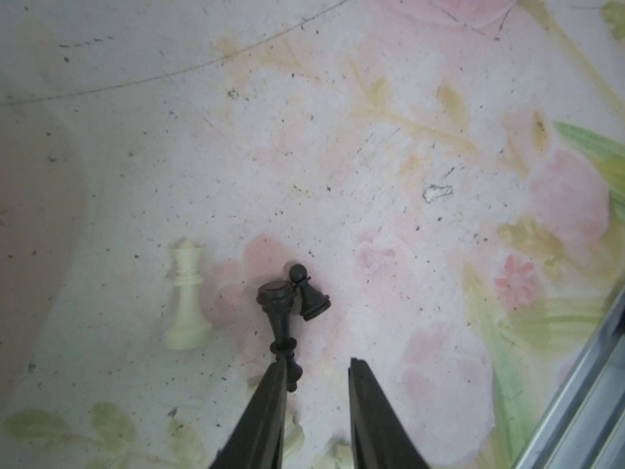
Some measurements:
Of the point at (x=452, y=226) and the black pawn near (x=312, y=298), the one farther from the camera is the point at (x=452, y=226).
The camera sees the point at (x=281, y=301) at a depth of 115 millimetres.
The range from the camera to the point at (x=73, y=316) is 118 millimetres.
The point at (x=506, y=348) is at a depth of 152 millimetres.
For the point at (x=65, y=199) versus the point at (x=609, y=77), the deeper object is the point at (x=609, y=77).
In this image, the depth of the point at (x=176, y=354) is roughly 126 millimetres.
